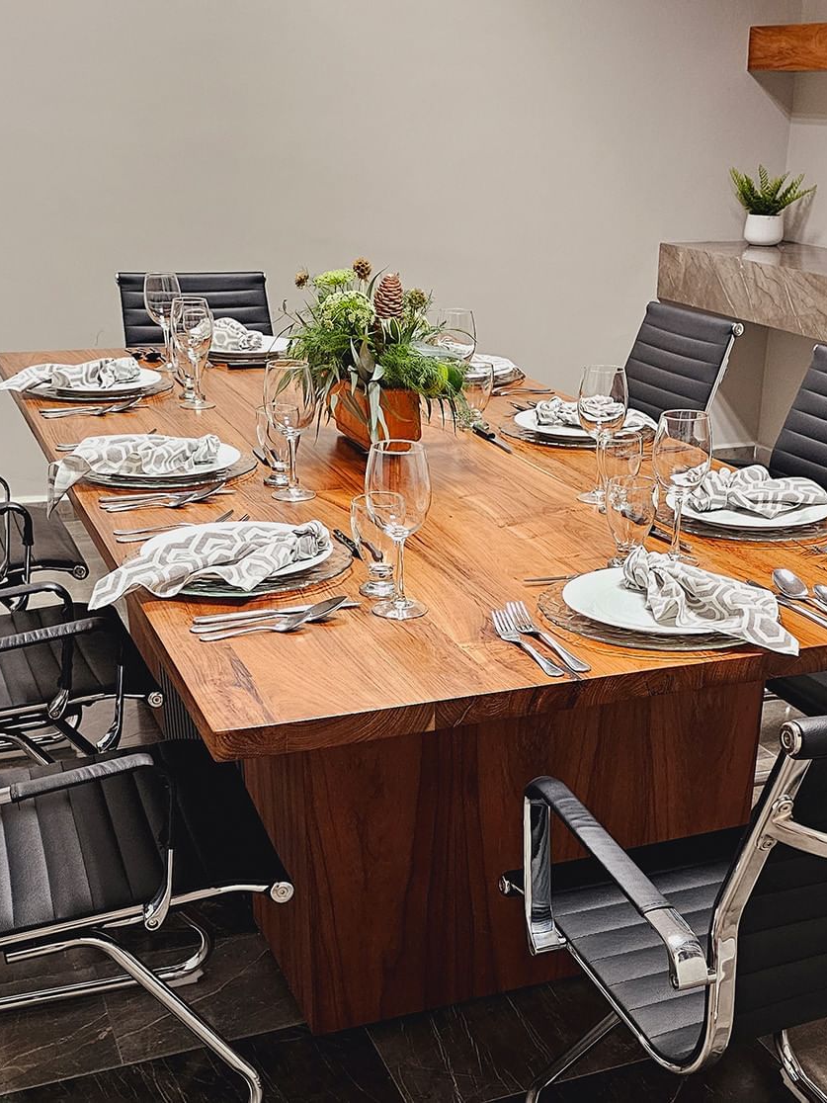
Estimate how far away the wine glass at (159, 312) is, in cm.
310.2
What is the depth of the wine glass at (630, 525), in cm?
191.7
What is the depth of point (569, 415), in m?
2.941
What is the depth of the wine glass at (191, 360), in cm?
295.7
